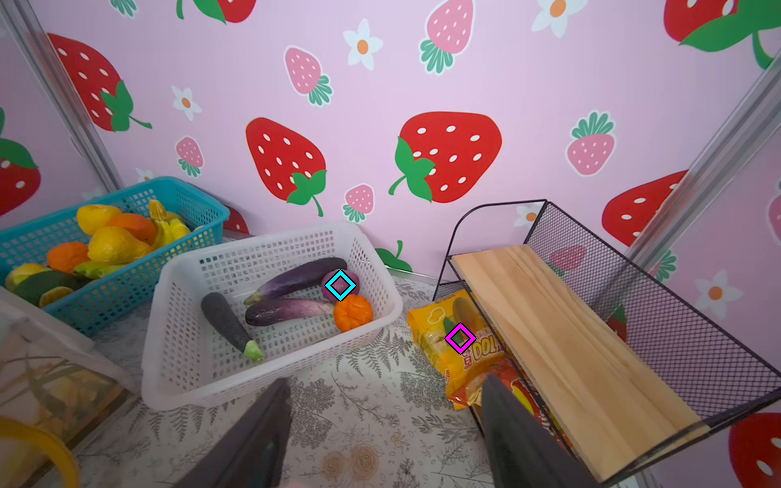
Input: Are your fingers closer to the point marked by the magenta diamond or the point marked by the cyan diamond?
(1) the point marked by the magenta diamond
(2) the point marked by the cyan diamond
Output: 1
